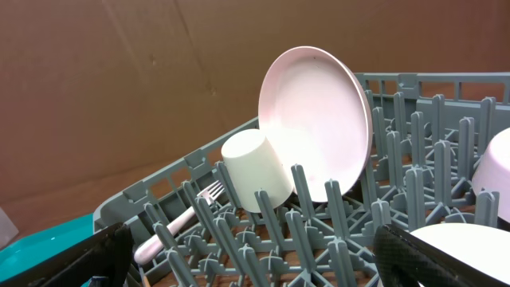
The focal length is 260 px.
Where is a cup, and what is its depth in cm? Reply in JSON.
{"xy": [253, 164], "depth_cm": 29.4}
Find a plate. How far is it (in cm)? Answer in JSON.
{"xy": [314, 108], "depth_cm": 32.5}
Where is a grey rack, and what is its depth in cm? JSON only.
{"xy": [438, 130], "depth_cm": 37.7}
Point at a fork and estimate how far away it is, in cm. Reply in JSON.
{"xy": [151, 247], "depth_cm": 34.1}
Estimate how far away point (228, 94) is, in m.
0.598
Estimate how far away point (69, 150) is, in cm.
69.0
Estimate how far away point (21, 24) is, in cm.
55.5
